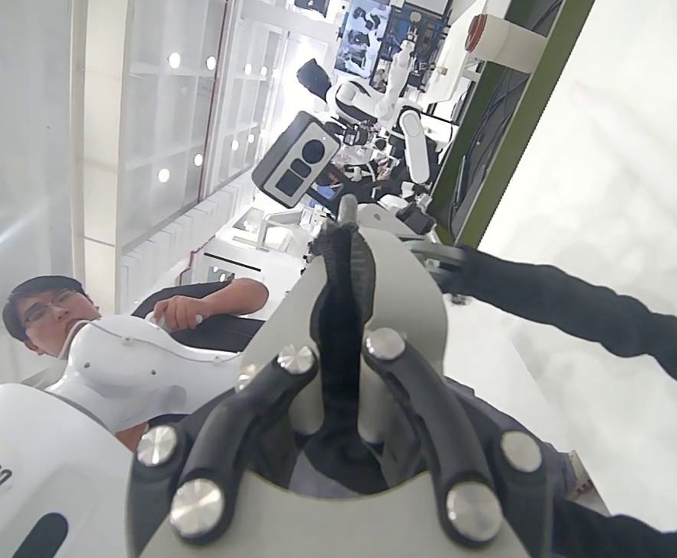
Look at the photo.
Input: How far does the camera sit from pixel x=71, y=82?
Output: approximately 346.8 centimetres
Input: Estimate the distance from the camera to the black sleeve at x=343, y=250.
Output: approximately 11.9 centimetres
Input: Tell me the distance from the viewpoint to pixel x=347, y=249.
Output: approximately 12.0 centimetres
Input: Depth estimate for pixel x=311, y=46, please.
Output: approximately 601.6 centimetres
